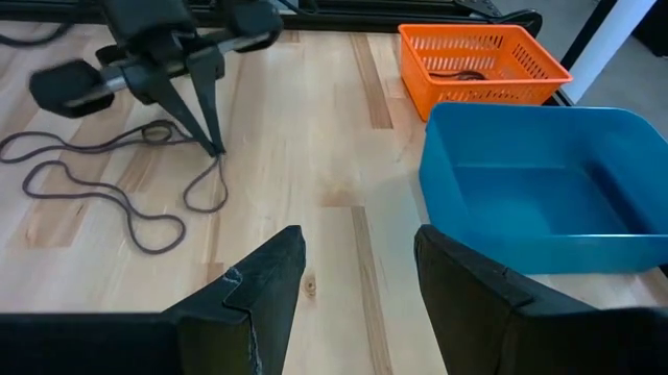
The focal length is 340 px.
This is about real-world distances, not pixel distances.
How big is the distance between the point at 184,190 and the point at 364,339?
0.18 m

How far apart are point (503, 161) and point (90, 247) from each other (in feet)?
1.15

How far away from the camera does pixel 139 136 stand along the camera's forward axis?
0.32 m

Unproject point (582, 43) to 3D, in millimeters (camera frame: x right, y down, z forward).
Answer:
(1060, -600, 1421)

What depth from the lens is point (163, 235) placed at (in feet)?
0.83

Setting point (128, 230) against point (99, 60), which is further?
point (99, 60)

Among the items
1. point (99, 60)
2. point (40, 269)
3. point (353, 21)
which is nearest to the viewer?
point (40, 269)

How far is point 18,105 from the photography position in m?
0.33

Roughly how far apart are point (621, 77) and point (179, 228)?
9.007 feet

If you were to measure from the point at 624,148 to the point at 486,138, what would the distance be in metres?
0.12

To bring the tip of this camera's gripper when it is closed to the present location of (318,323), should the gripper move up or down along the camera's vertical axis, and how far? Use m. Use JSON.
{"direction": "down", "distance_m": 0.072}

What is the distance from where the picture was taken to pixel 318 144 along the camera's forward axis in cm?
32.6

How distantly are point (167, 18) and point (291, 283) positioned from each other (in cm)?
22.1

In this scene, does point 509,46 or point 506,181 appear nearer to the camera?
point 506,181

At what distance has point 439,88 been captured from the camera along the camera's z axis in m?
0.32

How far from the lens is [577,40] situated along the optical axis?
4.728ft

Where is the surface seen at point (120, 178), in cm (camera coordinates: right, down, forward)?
(-17.8, -0.5, 28.3)

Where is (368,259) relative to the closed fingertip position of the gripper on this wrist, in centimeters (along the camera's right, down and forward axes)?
(1.6, 3.7, 14.3)

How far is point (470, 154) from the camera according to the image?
31.0 centimetres

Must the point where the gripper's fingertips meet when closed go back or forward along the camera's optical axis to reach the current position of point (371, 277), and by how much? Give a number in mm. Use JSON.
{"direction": "forward", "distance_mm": 134}

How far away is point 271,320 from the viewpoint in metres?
0.07

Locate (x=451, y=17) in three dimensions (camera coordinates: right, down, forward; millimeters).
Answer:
(171, -241, 483)

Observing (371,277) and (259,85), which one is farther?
(259,85)

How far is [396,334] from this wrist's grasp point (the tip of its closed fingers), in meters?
0.14

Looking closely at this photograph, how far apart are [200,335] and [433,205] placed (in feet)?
0.81

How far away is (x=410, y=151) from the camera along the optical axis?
0.33 m

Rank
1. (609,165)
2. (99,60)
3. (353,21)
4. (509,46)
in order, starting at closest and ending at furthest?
1. (609,165)
2. (99,60)
3. (509,46)
4. (353,21)
